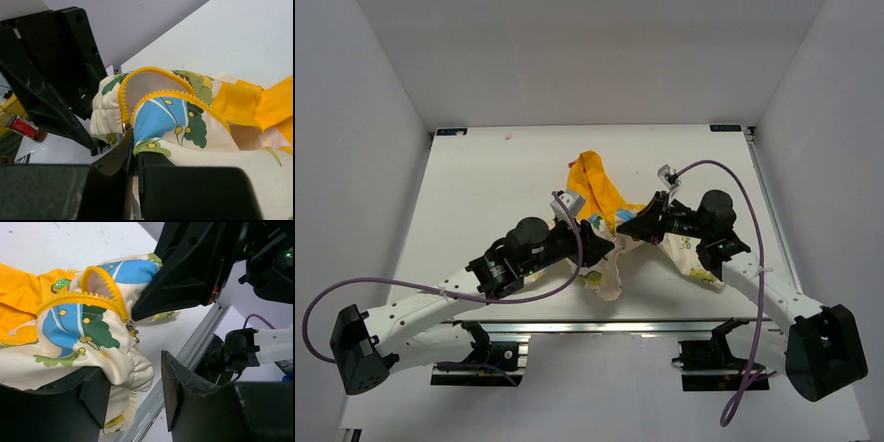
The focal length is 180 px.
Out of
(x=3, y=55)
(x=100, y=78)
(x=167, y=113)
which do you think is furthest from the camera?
(x=100, y=78)

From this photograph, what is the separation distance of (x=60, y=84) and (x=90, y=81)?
3.4cm

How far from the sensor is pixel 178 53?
1.939 ft

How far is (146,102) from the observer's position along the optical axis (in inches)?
5.01

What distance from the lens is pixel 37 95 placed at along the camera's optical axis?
15.3 centimetres

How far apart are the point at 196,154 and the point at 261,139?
270 millimetres

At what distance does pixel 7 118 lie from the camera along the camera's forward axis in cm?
69.4

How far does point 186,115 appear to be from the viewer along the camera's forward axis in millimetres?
122

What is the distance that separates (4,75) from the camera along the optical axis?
15.3 cm

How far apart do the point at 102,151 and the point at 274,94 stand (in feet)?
1.461

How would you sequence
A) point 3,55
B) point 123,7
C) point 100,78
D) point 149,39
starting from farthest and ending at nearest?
point 149,39
point 123,7
point 100,78
point 3,55

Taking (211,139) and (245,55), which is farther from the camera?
(245,55)

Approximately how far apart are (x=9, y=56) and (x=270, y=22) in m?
0.554

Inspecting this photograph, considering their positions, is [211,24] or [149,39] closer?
[211,24]

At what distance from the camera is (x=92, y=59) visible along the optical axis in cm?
18.5

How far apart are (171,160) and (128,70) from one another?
661 millimetres

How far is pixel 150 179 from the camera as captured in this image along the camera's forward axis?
3.2 cm

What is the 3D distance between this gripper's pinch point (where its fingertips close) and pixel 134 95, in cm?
3.3

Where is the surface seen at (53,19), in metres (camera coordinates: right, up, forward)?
(-0.090, 0.090, 0.171)

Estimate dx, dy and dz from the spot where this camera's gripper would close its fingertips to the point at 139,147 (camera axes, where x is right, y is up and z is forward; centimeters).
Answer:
(0.3, -0.3, -4.9)

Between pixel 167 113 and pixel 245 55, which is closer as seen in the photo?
pixel 167 113

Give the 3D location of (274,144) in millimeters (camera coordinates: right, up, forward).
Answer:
(213, -52, 294)

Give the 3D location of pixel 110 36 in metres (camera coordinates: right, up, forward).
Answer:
(-0.148, 0.308, 0.725)

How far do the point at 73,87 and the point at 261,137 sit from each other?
1.022ft

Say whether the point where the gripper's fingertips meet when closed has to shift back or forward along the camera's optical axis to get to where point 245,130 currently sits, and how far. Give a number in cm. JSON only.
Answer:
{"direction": "forward", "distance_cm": 16.7}

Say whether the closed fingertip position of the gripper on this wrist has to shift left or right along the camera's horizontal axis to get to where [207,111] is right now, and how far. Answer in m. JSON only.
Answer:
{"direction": "right", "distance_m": 0.053}

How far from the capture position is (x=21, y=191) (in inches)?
1.20
